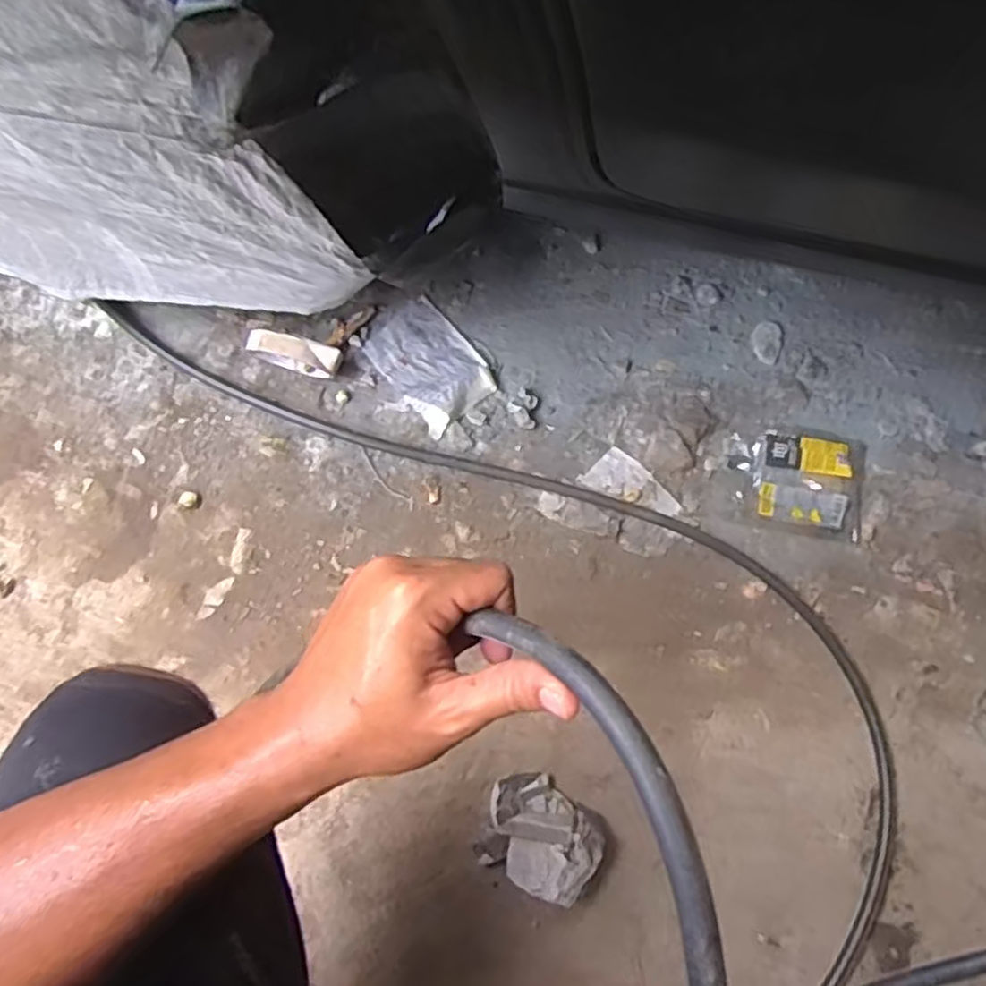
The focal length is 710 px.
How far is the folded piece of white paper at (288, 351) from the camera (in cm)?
83.5
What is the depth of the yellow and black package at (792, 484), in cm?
81.2
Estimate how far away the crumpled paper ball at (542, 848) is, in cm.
72.0
